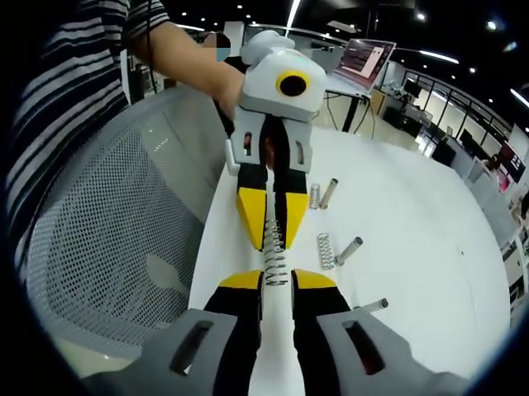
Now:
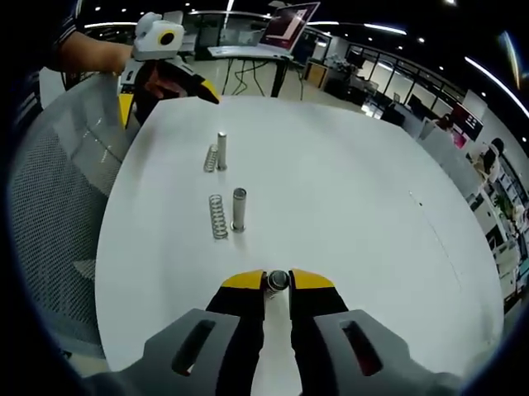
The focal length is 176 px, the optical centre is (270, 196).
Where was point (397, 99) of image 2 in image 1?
[450, 132]
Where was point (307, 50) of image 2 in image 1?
hidden
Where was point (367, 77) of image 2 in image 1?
[422, 107]
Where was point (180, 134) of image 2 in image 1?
hidden
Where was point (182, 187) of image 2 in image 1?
hidden
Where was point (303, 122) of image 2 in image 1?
[379, 165]
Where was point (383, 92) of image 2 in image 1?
[437, 124]
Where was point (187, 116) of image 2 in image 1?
hidden
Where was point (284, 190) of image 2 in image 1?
[370, 234]
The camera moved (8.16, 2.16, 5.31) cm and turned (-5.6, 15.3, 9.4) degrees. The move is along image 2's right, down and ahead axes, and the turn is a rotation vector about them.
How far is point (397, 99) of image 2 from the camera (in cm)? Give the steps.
Match in image 1: (450, 132)
Lens distortion: too large to triangulate
Estimated depth ≈ 331.9 cm
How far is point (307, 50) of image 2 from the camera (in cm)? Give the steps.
Match in image 1: hidden, so can't triangulate
Estimated depth ≈ 369.5 cm
